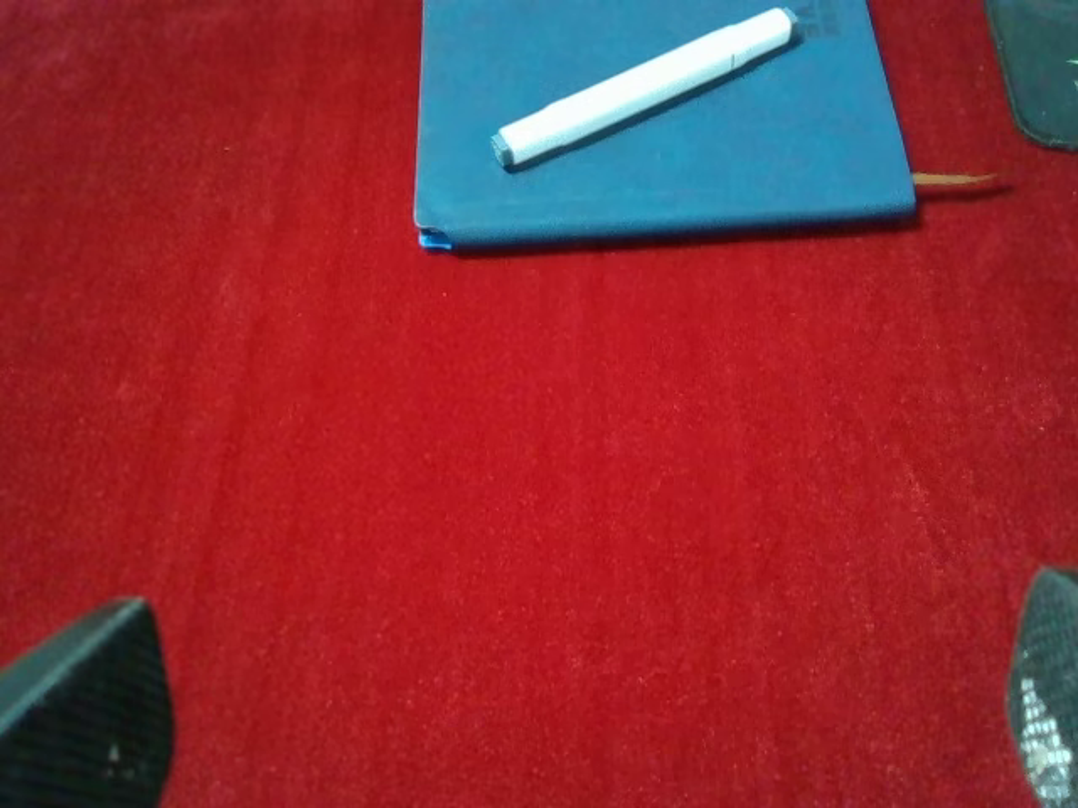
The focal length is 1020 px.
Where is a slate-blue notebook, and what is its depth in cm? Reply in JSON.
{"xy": [792, 142], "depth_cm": 44.4}
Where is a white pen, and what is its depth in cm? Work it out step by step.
Position in the image: (720, 51)
Edges: (637, 66), (654, 106)
Apparent size = sqrt((654 - 637)^2 + (106 - 66)^2) = 43 px
Real size ≈ 1.9 cm
Distance = focal length * real size / apparent size = 1020 * 1.9 / 43 = 45.1 cm
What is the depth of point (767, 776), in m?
0.326
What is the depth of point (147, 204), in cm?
47.1
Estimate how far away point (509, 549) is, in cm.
37.2
